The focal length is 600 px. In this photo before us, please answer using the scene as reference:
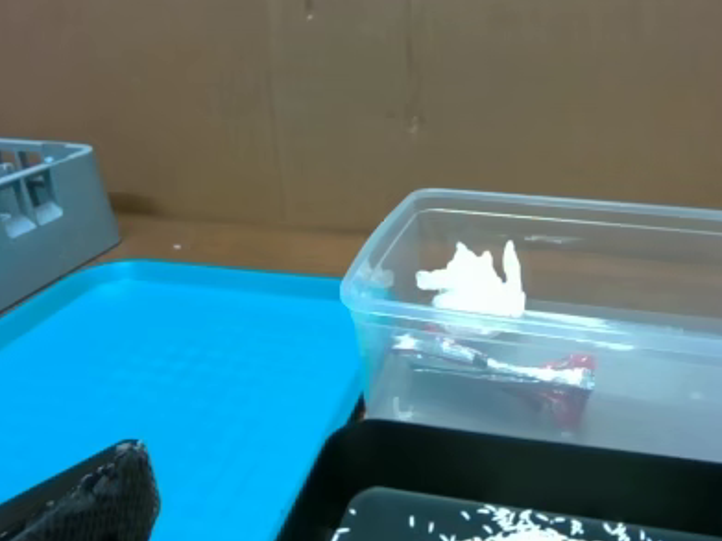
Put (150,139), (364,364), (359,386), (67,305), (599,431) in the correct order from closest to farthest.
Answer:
(599,431) → (364,364) → (359,386) → (67,305) → (150,139)

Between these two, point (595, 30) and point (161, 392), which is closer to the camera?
point (161, 392)

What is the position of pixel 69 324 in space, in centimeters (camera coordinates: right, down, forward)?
(-23.5, 4.3, 52.1)

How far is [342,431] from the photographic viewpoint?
1.052 feet

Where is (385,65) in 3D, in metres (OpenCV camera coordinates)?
(0.025, -0.201, 0.584)

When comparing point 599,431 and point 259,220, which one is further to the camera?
point 259,220

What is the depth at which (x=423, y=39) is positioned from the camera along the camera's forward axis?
1.843 ft

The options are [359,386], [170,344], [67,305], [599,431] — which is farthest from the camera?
[67,305]

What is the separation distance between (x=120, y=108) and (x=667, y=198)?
0.594m

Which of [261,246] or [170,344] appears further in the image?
[261,246]

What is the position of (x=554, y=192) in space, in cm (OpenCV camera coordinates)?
(19.6, -7.8, 58.4)

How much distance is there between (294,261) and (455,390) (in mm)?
318

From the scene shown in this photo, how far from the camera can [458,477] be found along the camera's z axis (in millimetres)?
321

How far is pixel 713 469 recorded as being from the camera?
0.273 meters

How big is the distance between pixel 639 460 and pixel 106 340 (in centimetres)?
39.7

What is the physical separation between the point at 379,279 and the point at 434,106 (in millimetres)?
282

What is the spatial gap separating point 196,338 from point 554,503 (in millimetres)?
300

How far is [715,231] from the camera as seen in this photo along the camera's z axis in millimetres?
409

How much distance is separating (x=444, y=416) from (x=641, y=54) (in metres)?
0.379

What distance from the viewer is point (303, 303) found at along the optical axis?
1.731ft

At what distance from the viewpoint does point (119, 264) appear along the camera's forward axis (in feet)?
1.908

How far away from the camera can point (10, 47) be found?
0.715 metres

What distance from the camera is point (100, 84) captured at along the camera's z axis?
27.43 inches
